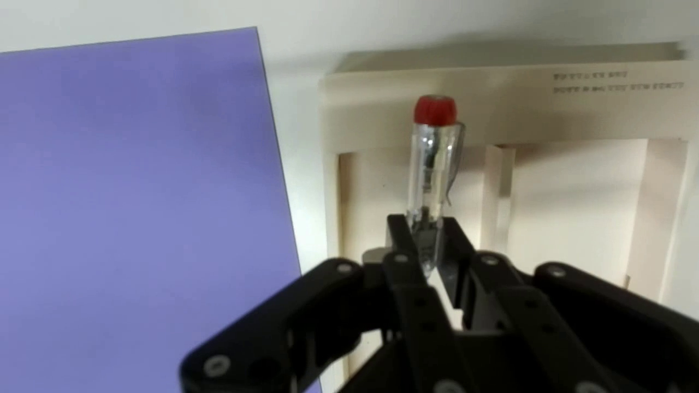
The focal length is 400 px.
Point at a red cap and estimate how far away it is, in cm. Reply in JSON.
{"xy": [435, 107], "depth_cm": 14.6}
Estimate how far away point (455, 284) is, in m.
0.140
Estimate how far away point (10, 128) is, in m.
0.205
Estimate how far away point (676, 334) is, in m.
0.094
